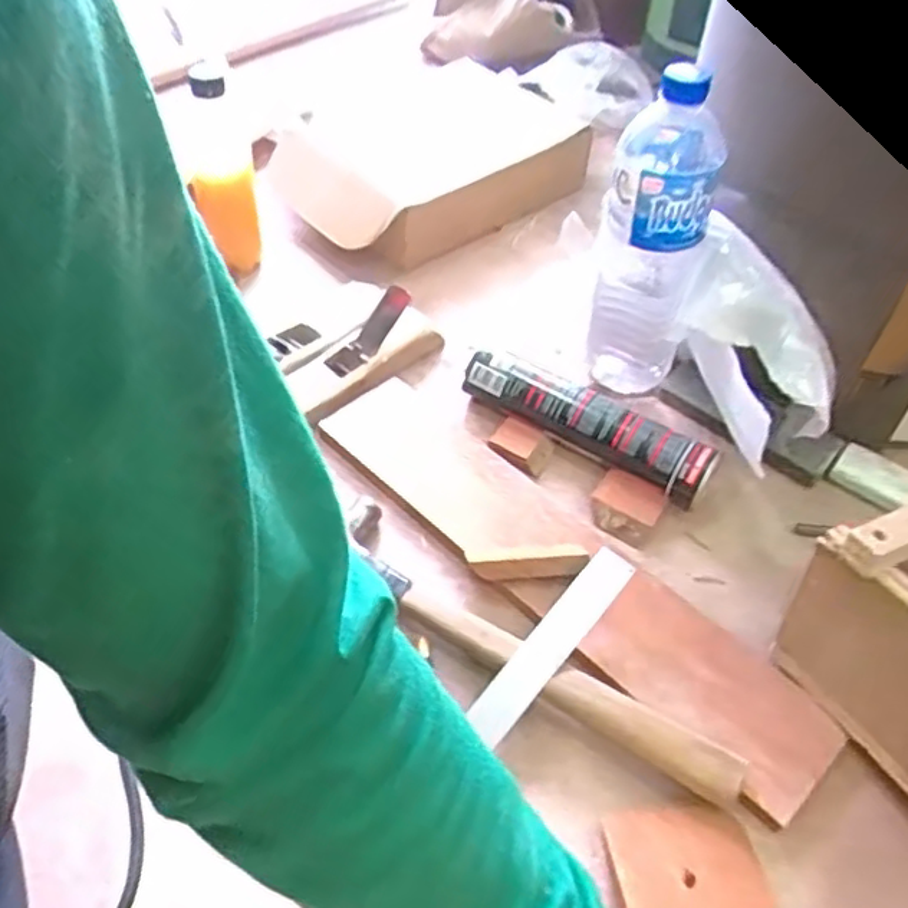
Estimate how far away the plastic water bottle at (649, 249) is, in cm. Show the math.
Edges: (693, 64), (617, 394)
Physical size ≈ 25.3 cm
Apparent size = √((693 − 617)² + (394 − 64)²) = 339 px
Focal length ≈ 810 px
Depth = focal length × physical size ÷ apparent size = 810 × 25.3 ÷ 339 = 60.5 cm
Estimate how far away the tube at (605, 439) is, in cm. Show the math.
Edges: (470, 359), (706, 482)
Physical size ≈ 20.9 cm
Apparent size = √((706 − 470)² + (482 − 359)²) = 266 px
Depth = focal length × physical size ÷ apparent size = 810 × 20.9 ÷ 266 = 63.6 cm
